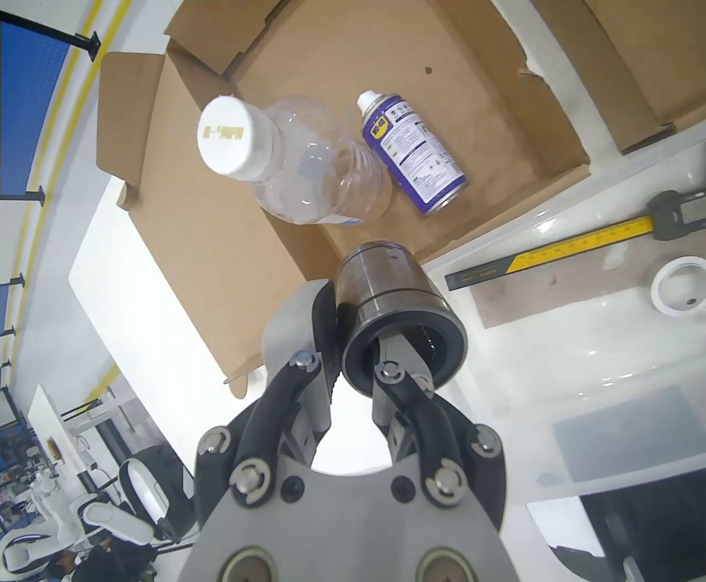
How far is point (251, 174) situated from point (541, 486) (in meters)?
0.402

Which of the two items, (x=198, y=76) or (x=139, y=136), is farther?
(x=139, y=136)

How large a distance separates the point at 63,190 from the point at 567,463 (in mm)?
3247

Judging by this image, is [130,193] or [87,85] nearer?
[130,193]

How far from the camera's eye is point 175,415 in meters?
0.524

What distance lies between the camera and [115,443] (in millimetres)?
2503

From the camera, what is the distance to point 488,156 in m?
0.218

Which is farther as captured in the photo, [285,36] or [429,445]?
[285,36]

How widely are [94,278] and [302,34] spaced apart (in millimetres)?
582

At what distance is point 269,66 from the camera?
0.266 metres

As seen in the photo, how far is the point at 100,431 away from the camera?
2566 mm

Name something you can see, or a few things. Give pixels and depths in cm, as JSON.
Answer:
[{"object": "can", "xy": [414, 156], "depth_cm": 20.0}, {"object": "caliper", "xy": [579, 243], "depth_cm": 20.4}, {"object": "dark ringed steel sleeve", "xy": [385, 286], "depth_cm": 11.9}, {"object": "cardboard box", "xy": [309, 67], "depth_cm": 25.1}]

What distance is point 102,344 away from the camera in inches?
87.55

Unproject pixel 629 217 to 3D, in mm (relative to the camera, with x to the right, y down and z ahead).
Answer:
(221, -68, 191)

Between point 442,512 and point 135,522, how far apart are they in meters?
2.741

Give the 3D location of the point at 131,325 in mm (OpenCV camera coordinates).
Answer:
(-425, 44, 499)

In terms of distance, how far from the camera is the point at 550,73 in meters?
0.187

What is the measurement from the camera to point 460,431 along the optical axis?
78 millimetres
